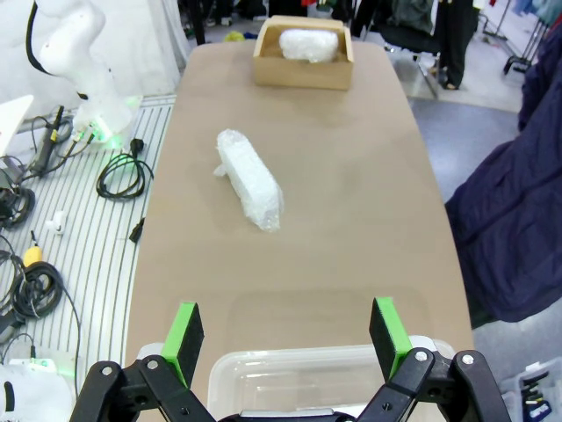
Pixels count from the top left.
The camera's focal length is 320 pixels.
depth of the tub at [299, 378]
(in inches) Approx. 17.8 in.
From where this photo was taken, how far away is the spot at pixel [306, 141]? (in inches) Approx. 26.8 in.
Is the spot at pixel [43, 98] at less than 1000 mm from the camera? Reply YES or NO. NO.
